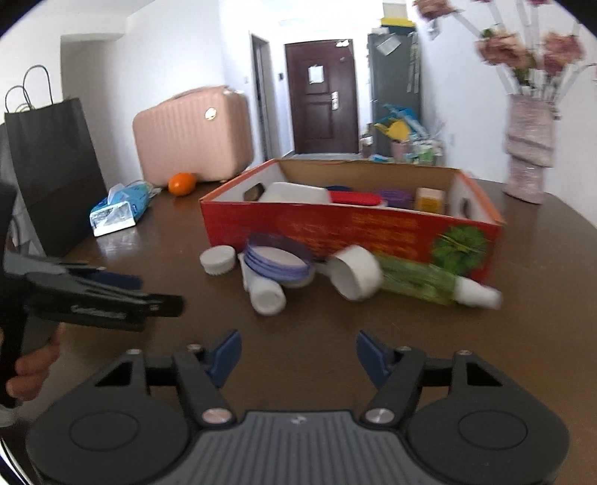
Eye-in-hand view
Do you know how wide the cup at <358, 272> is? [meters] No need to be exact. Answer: About 0.05m across.
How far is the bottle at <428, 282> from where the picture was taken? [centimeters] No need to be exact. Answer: 22cm, roughly.
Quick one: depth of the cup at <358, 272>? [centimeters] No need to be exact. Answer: About 22cm from the camera.
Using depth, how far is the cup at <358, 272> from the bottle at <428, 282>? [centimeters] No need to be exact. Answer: It's about 7cm.
